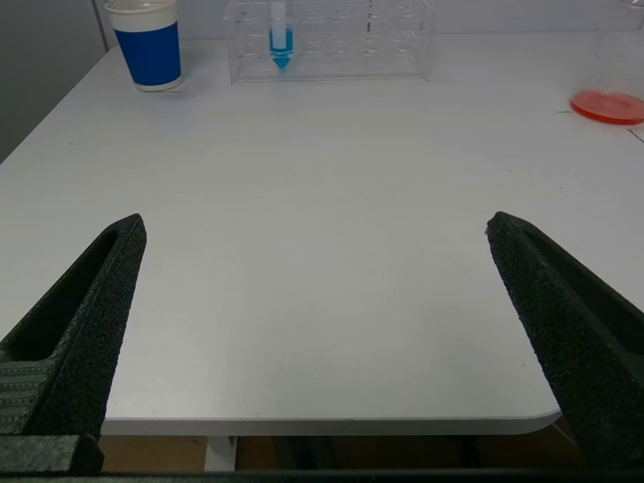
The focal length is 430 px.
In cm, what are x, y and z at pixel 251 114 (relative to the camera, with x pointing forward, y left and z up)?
(47.1, 7.8, 14.0)

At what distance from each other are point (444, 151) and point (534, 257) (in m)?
0.328

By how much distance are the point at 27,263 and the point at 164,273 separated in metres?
0.105

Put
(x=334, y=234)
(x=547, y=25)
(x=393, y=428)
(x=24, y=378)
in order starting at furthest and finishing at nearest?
(x=547, y=25) > (x=334, y=234) > (x=393, y=428) > (x=24, y=378)

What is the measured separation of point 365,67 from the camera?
556 mm

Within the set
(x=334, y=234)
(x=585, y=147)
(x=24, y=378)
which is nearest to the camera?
(x=24, y=378)

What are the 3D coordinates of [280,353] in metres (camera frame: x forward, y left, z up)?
(0.248, 0.024, -0.064)

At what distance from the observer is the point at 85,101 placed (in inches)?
19.63

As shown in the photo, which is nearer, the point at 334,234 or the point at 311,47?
the point at 334,234

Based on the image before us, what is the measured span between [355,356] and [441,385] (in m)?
0.047

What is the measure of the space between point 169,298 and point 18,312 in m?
0.098

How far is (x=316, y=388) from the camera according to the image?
9.14 inches

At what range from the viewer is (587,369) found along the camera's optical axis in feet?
0.281

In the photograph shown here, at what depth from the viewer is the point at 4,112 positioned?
2.569ft

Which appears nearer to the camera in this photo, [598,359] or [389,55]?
[598,359]

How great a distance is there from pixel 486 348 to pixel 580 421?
0.176 meters

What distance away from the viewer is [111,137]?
0.431 metres

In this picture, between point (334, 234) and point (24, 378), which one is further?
point (334, 234)

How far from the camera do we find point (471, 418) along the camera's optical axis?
22.3cm

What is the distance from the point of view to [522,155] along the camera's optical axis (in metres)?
0.412

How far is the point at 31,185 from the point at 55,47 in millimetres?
472

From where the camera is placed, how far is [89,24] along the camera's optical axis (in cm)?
66.8

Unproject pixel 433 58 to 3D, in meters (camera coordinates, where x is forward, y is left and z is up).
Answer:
(0.601, -0.151, 0.249)
